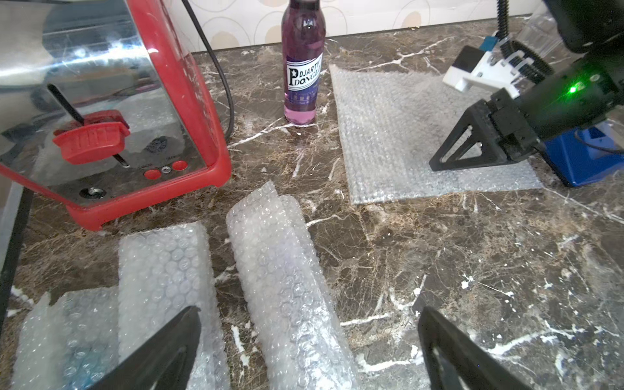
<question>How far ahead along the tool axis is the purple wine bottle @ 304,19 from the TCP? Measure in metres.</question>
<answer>around 0.228 m</answer>
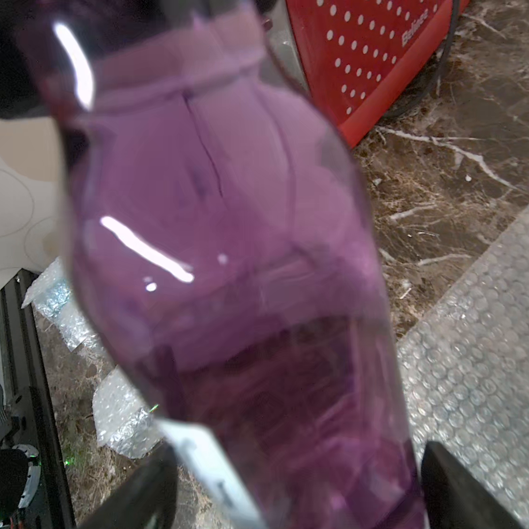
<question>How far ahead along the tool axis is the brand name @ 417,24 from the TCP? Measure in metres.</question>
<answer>around 0.331 m</answer>
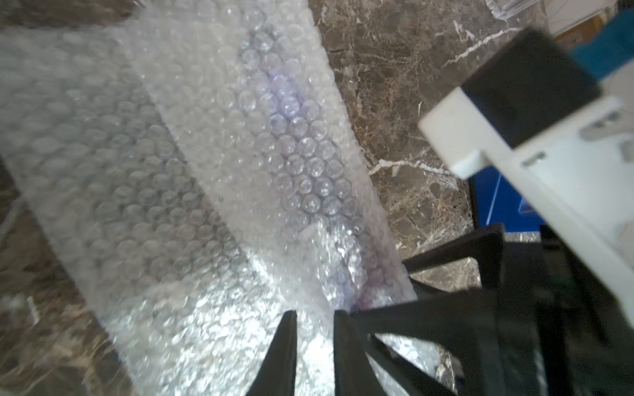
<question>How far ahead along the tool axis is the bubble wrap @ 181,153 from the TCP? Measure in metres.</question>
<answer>around 0.070 m</answer>
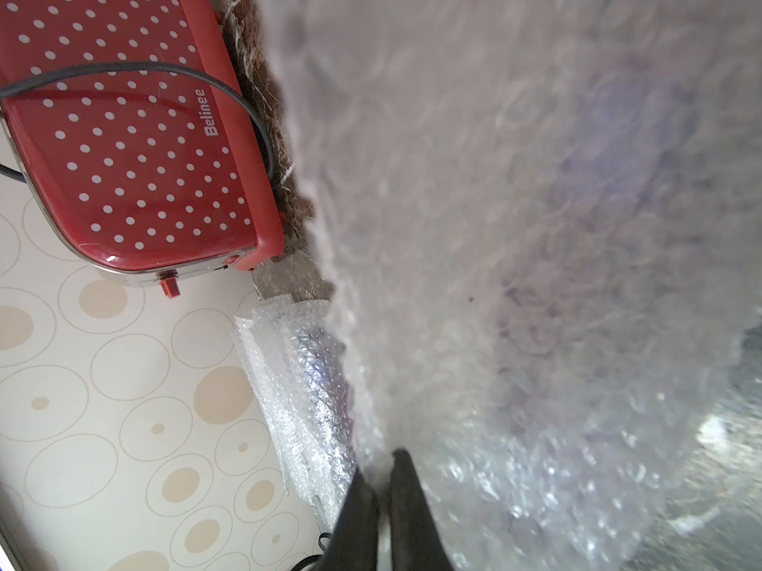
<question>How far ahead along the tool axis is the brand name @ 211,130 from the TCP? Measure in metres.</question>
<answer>around 0.288 m</answer>
